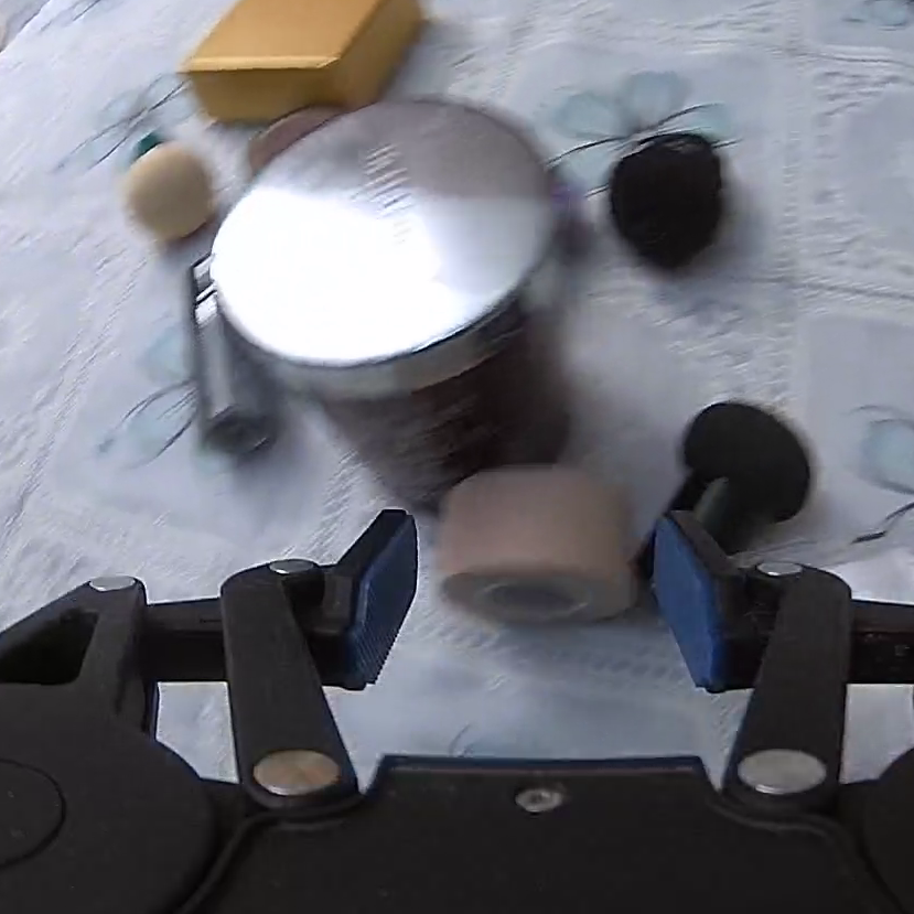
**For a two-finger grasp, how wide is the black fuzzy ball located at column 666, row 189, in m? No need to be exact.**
0.04 metres

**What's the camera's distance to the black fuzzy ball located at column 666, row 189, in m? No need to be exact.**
0.26 metres

